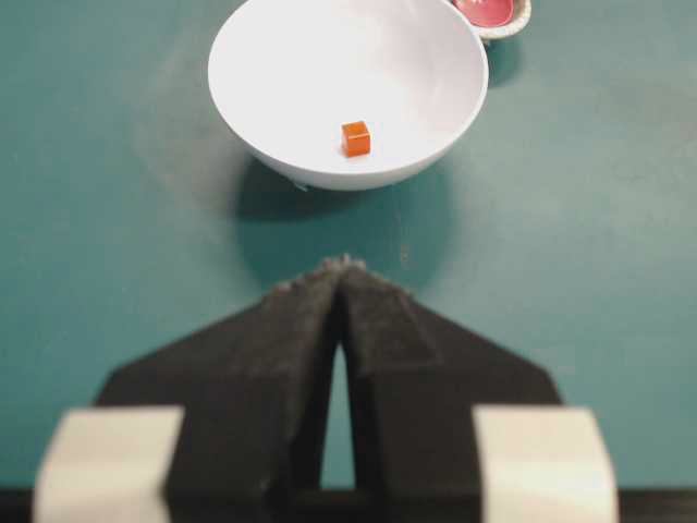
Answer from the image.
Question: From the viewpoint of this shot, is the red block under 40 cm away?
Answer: Yes.

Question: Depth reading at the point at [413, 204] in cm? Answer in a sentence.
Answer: The point at [413, 204] sits about 32.2 cm away.

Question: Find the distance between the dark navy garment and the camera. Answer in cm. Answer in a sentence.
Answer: I can't answer that: there isn't a dark navy garment in the photo.

